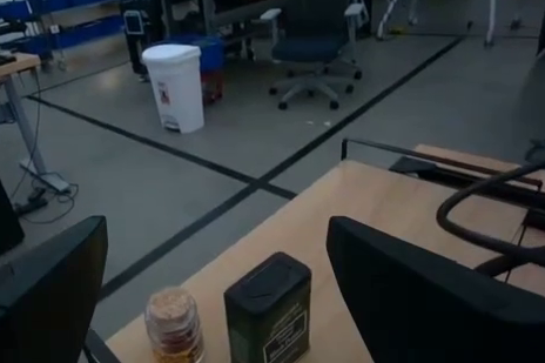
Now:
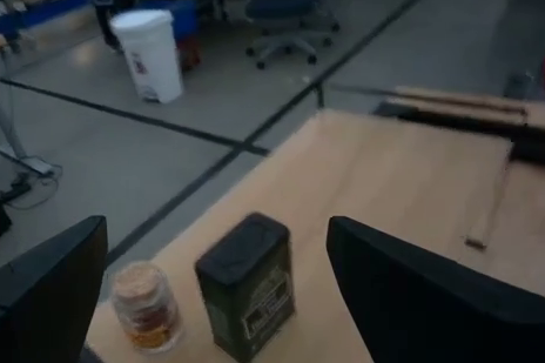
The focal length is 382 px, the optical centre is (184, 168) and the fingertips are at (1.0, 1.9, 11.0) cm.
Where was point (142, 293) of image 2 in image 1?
[176, 316]
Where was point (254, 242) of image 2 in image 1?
[279, 278]
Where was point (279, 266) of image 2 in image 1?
[300, 304]
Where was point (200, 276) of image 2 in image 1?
[227, 305]
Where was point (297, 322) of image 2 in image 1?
[310, 358]
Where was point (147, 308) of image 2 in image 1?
[177, 331]
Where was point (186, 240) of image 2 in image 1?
[213, 270]
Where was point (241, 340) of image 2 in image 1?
out of view
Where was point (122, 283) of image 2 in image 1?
[157, 305]
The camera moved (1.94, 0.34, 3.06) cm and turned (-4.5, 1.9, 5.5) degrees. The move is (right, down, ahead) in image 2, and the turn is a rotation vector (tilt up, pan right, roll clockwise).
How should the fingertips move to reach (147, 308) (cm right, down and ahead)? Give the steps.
Match in image 1: (177, 331)
Lens distortion: small
With the camera's turn undone = (177, 331) rotated by (4.5, -1.9, -5.5) degrees = (179, 297)
Parallax in x = 179 − 147 = 32 px
Pixels from centre = 179 − 184 = -5 px
Depth = (focal length × move right − pixels from centre × move ahead) / parallax = (382 × 1.94 − (-5) × 3.06) / 32 = (741.08 − (-15.3)) / 32 = 756.38 / 32 = 23.6 cm
Right of the camera = (x − centre x) × depth / focal length = (147 − 184) × 23.6 / 382 = -2.3 cm
Down from the camera = (y − centre y) × depth / focal length = (308 − 168) × 23.6 / 382 = 8.6 cm
Offset = (right, down, depth) − fingertips = (-2.3, 8.6, 23.6) − (1.0, 1.9, 11.0) = (-3.3, 6.7, 12.6) cm
Between the fingers? no
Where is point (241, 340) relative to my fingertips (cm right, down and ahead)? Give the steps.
Match in image 1: out of view, so can't triangulate
Depth ≈ 23.4 cm
Right of the camera = (x − centre x) × depth / focal length = (241 − 184) × 23.4 / 382 = 3.5 cm
Down from the camera = (y − centre y) × depth / focal length = (340 − 168) × 23.4 / 382 = 10.5 cm
Offset = (right, down, depth) − fingertips = (3.5, 10.5, 23.4) − (1.0, 1.9, 11.0) = (2.5, 8.6, 12.4) cm
Between the fingers? no
